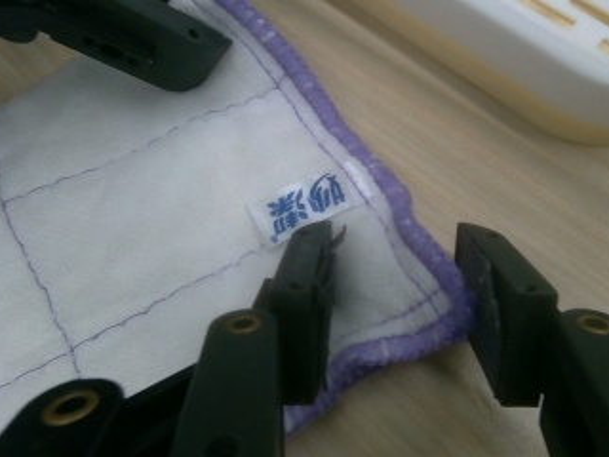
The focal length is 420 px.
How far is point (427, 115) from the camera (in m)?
0.131
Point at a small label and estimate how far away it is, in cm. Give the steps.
Location: (314, 198)
Endpoints: (257, 228), (348, 181)
Span in the image = √((348 - 257)² + (228 - 181)²) = 102 px
Actual span ≈ 2.5 cm
Depth = focal length × actual span / span in the image = 420 × 2.5 / 102 = 10.3 cm
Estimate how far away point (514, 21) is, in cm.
11.1
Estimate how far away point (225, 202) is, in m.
0.103
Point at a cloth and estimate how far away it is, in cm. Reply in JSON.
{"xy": [117, 174], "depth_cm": 11.3}
